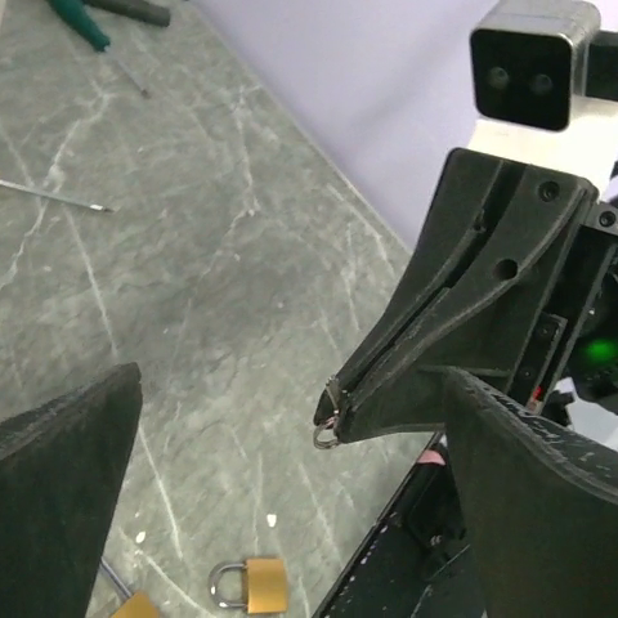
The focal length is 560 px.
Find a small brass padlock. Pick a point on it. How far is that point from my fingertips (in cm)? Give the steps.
Where the fingertips would meet: at (289, 378), depth ≈ 14.9 cm
Small brass padlock: at (263, 572), depth ≈ 40.7 cm
Forward = object depth - fingertip depth = 40.7 - 14.9 = 25.8 cm
Right of the fingertips ≈ -3.0 cm
Down from the fingertips ≈ 17.3 cm
Distance = √(forward² + right² + down²) = √(25.8² + (-3.0)² + 17.3²) = 31.2 cm
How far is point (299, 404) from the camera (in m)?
0.524
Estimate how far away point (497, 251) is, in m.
0.197
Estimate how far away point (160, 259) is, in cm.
52.2
